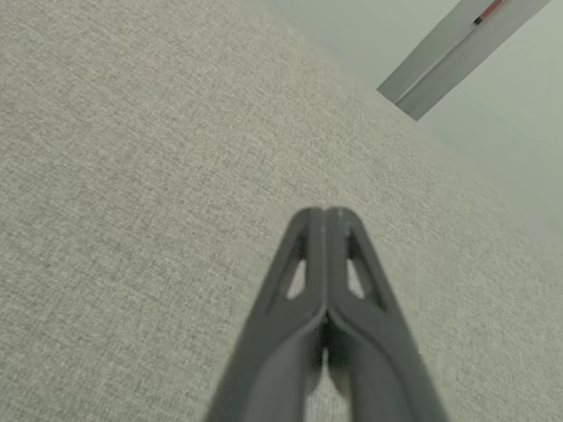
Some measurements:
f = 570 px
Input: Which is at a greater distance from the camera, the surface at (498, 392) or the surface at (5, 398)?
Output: surface at (498, 392)
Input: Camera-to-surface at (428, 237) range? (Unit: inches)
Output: 12.9
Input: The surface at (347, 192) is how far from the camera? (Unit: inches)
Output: 12.0
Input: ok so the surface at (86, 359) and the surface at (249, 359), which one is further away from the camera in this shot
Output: surface at (86, 359)
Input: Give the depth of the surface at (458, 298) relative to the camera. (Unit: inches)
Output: 12.1
